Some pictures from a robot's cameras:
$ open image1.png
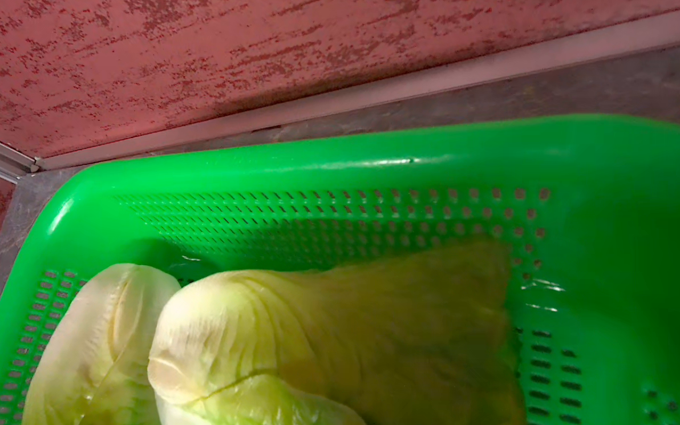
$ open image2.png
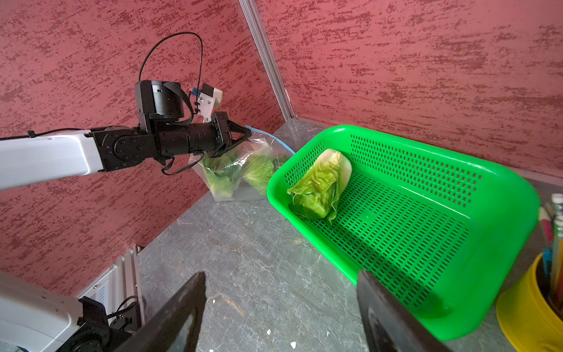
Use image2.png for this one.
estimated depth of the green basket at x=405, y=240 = 0.356 m
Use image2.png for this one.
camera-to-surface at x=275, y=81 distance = 0.765 m
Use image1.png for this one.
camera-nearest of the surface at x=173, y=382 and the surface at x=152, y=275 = the surface at x=173, y=382
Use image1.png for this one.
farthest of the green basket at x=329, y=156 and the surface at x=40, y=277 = the surface at x=40, y=277
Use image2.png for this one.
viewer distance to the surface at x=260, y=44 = 0.684 m
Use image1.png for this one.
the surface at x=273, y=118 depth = 0.343 m
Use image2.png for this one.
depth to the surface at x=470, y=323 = 0.200 m
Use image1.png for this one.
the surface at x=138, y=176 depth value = 0.215 m
